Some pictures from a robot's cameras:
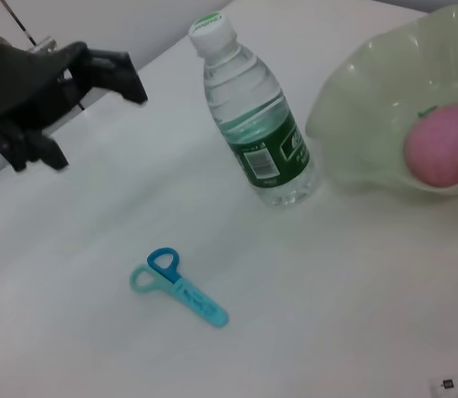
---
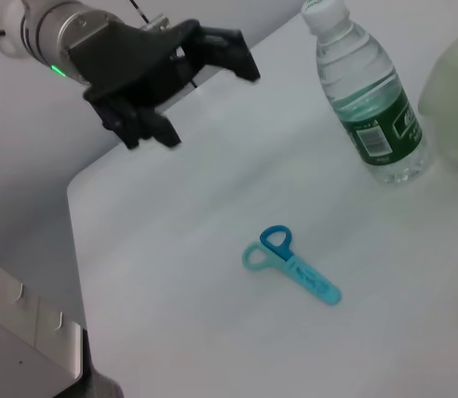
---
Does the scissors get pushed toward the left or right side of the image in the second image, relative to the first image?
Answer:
Right
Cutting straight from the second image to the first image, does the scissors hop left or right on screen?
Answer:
Left
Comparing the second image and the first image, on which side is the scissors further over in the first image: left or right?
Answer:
Left
